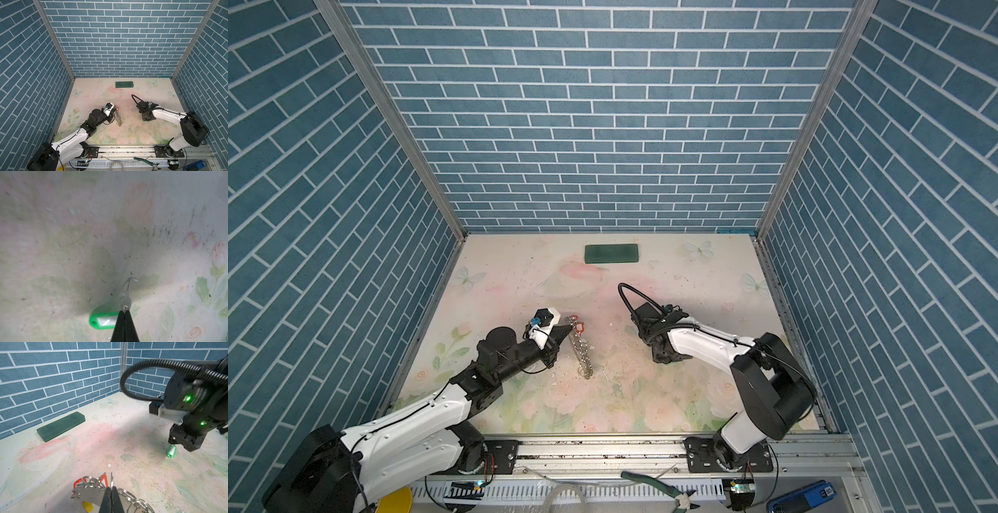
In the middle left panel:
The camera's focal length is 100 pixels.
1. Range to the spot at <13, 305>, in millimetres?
101
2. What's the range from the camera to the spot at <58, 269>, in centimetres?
10.4
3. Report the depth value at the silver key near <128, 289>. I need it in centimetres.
12.1
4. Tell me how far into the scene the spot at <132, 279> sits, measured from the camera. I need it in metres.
0.120
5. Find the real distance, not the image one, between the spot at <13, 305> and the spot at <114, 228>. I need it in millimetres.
122
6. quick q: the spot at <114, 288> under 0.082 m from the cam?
no
